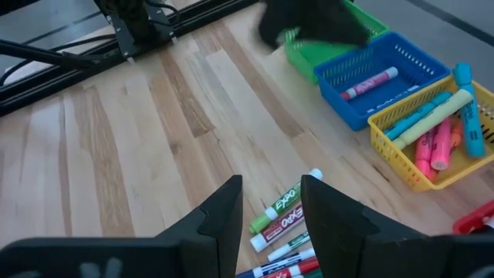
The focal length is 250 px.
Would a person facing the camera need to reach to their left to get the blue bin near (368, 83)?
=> yes
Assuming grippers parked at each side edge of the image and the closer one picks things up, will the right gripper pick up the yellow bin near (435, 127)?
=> yes
